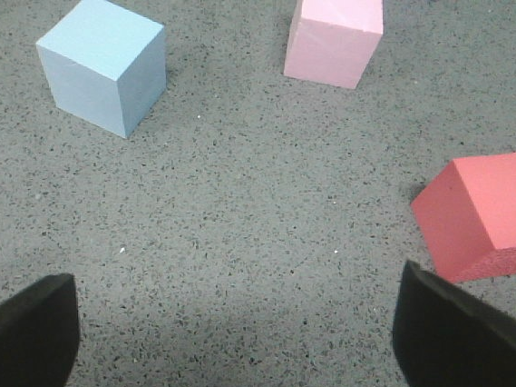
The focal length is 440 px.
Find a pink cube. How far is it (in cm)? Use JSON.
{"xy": [470, 211], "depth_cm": 26.7}
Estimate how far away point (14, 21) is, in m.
0.373
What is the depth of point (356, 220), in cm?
31.7
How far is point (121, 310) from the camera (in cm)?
26.7
